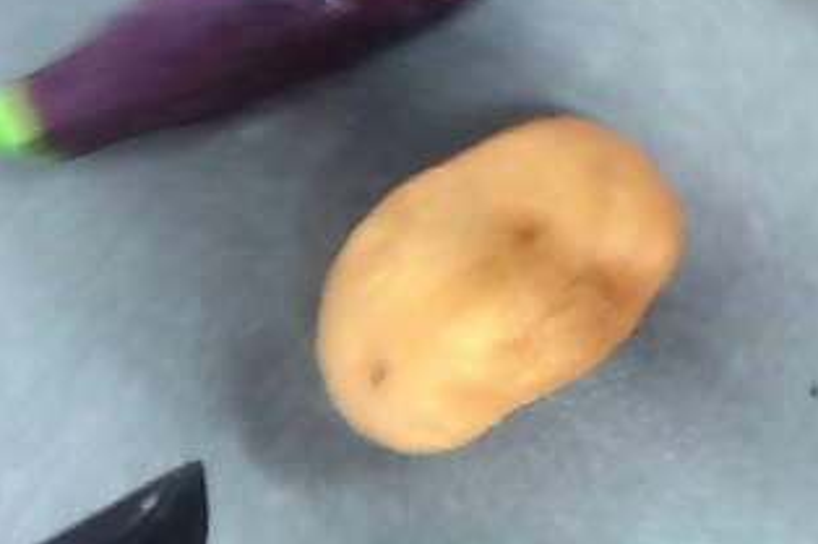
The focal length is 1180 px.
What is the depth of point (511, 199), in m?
0.269
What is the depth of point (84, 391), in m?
0.337
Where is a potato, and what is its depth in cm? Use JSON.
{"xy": [509, 266], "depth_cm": 26.4}
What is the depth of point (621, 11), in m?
0.331
